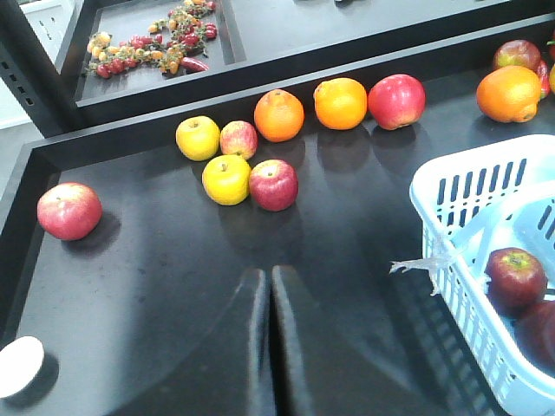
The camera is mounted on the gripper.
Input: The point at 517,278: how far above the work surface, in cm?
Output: 7.3 cm.
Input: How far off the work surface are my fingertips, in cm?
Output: 40.5 cm.
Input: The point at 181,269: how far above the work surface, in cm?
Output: 0.0 cm.
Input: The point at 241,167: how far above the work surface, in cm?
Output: 5.7 cm.
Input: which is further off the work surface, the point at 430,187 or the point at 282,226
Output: The point at 430,187.
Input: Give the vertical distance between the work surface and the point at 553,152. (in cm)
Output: 13.8 cm.
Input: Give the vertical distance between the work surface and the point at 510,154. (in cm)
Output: 13.5 cm.
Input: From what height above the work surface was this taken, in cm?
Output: 51.1 cm.
